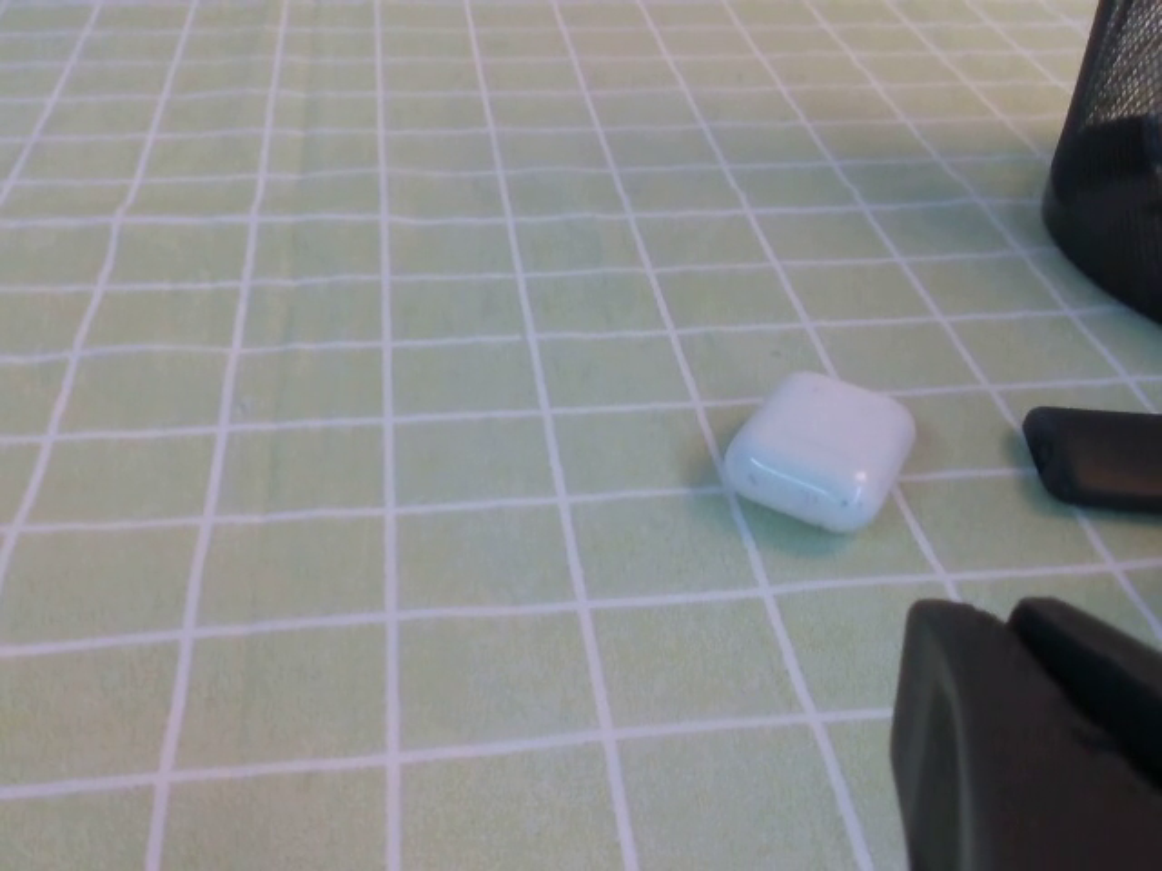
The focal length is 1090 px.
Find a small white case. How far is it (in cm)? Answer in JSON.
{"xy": [821, 454], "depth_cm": 29.8}
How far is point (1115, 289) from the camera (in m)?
0.40
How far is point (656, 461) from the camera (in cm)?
32.3
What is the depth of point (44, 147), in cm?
45.7
